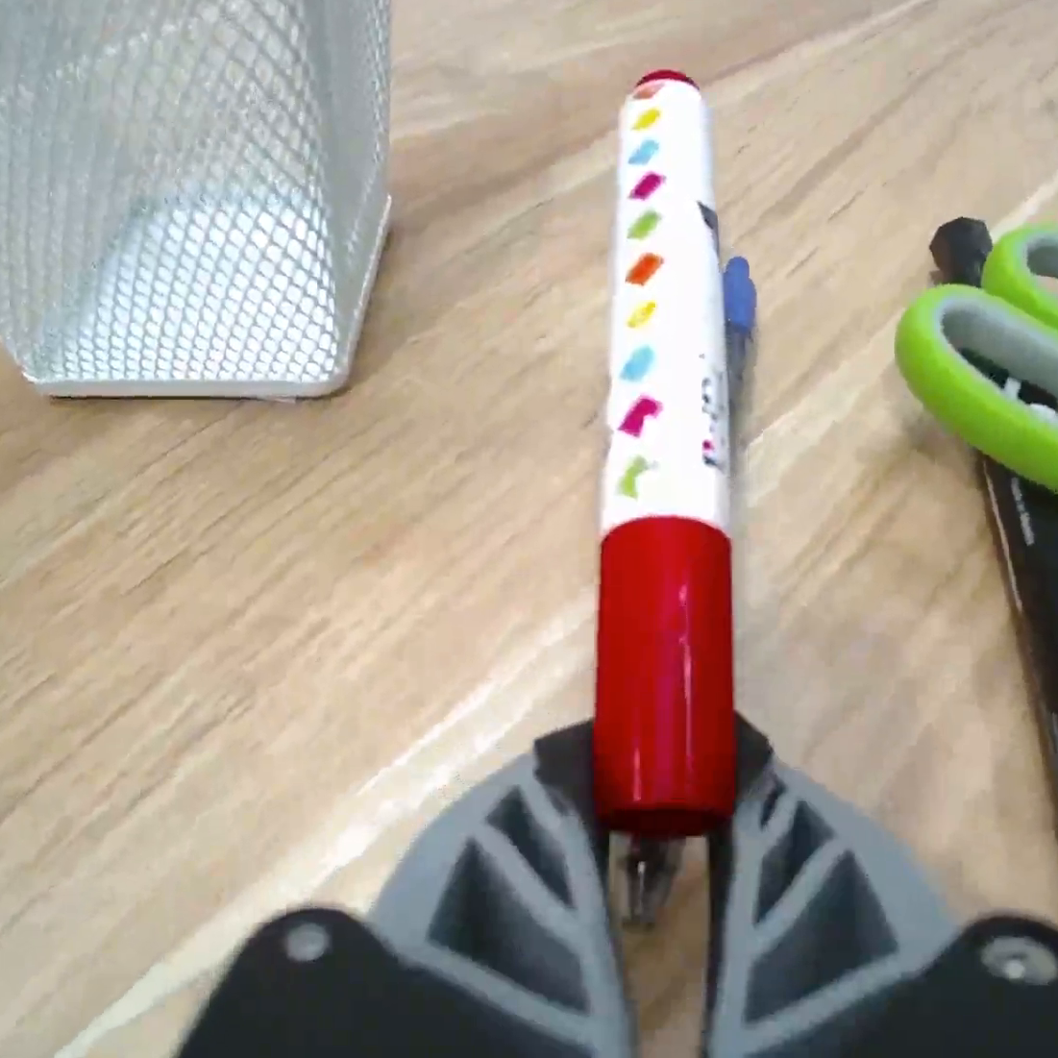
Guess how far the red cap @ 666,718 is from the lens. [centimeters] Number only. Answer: 9.9
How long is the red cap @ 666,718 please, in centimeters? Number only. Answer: 3.6
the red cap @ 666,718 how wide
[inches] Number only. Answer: 0.6
